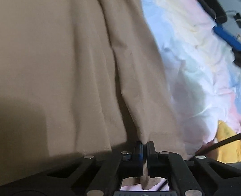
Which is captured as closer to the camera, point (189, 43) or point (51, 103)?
point (51, 103)

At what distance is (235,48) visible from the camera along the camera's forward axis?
0.628ft

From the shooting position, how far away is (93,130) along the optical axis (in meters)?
0.121

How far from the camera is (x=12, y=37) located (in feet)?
0.315

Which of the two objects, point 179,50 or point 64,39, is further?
point 179,50

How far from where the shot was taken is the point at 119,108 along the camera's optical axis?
0.486 ft

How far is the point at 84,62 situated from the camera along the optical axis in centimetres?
12.7

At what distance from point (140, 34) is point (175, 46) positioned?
0.405ft

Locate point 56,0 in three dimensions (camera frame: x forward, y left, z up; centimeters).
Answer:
(12.6, 6.1, 8.7)

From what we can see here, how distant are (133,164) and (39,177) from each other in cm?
5.4

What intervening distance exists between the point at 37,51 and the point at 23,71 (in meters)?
0.019

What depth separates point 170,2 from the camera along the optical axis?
1.275 ft

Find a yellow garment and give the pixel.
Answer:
(233, 144)

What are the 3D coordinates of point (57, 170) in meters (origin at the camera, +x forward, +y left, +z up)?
(0.080, 0.035, -0.038)

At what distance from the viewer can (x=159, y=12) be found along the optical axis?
11.82 inches

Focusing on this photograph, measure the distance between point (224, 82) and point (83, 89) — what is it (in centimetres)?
57.0

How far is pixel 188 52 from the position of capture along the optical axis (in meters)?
0.340

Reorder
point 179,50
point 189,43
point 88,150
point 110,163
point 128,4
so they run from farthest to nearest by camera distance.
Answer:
1. point 189,43
2. point 179,50
3. point 128,4
4. point 88,150
5. point 110,163
